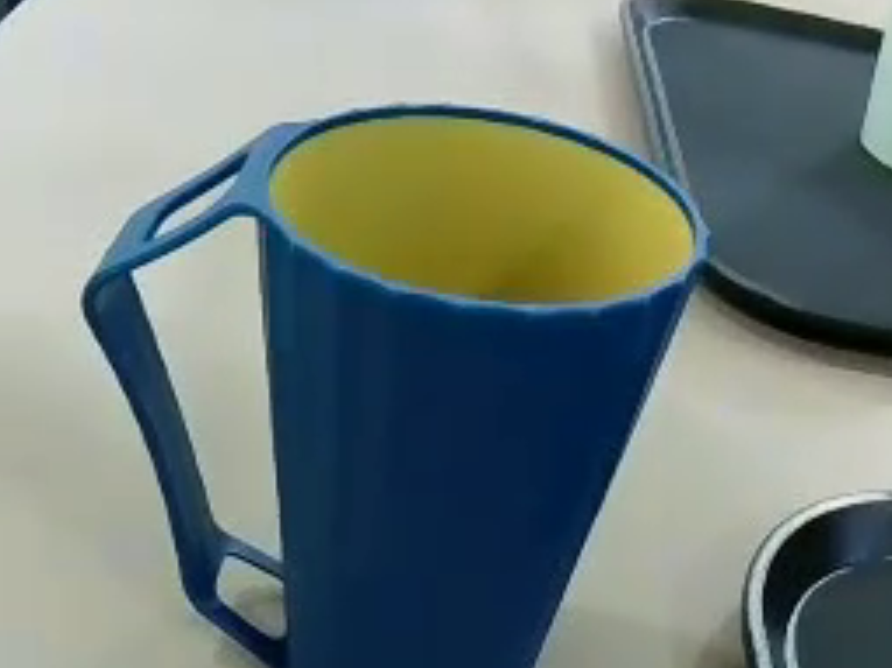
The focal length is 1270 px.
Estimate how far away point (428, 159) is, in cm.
24.8
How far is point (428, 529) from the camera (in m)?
0.223
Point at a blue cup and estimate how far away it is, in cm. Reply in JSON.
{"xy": [508, 340], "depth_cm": 19.2}
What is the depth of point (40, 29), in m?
0.565
